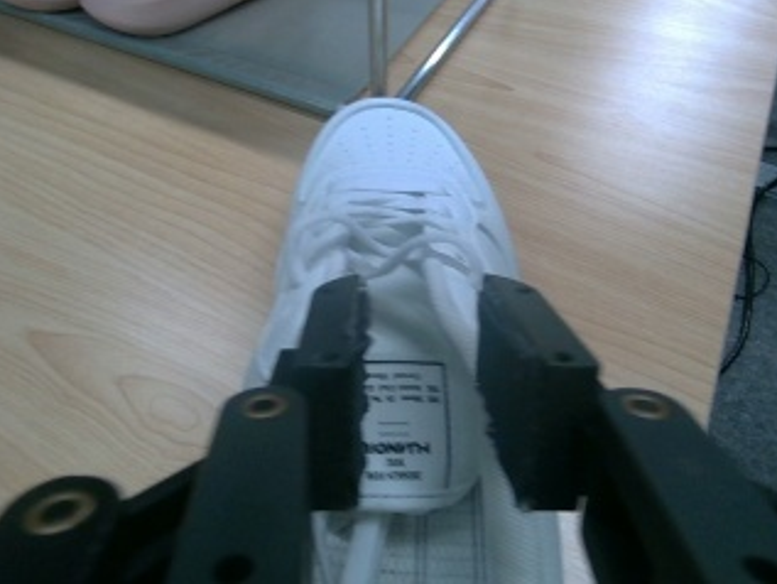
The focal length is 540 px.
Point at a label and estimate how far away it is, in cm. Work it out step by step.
Location: (408, 413)
Edge pixels: (406, 361), (406, 496)
Size in pixels = 496 - 361 = 135 px
True size ≈ 4.1 cm
Distance from the camera = focal length × true size / size in pixels = 540 × 4.1 / 135 = 16.4 cm
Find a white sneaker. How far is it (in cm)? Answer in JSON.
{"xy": [398, 219], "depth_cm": 18.1}
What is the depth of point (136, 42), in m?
0.384
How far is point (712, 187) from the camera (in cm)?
29.7
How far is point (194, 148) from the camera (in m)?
0.328
